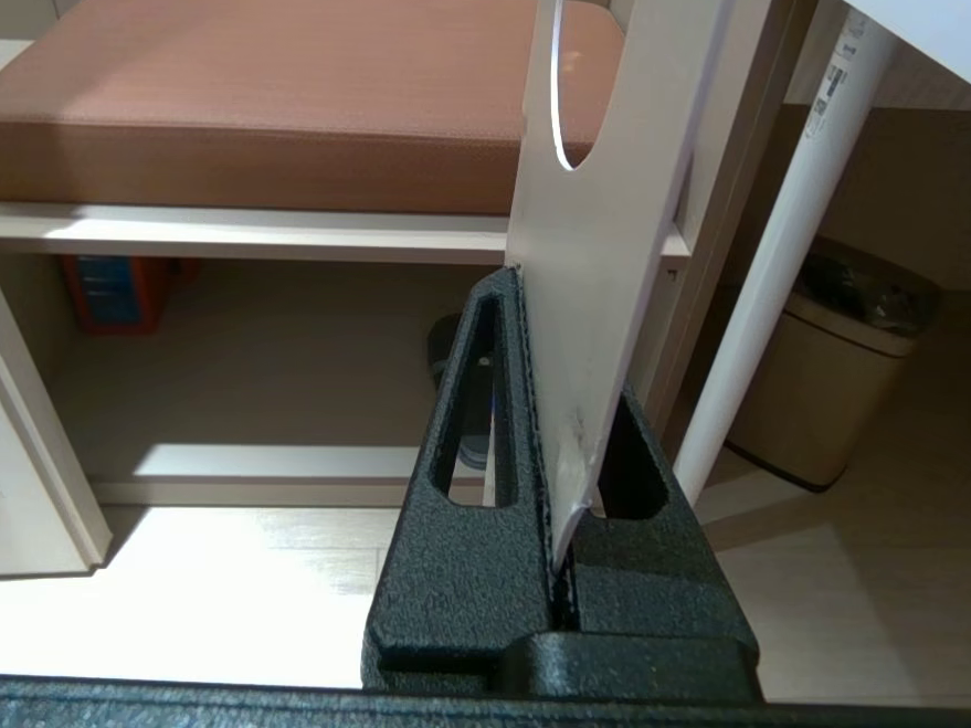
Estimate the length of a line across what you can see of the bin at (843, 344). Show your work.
Physical span ≈ 33.2 cm
Opposite edges: (783, 477), (882, 261)
Span in the image = √((882 − 783)² + (477 − 261)²) = 238 px
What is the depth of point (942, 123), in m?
1.182
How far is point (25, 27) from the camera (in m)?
1.026
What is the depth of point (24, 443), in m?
0.717
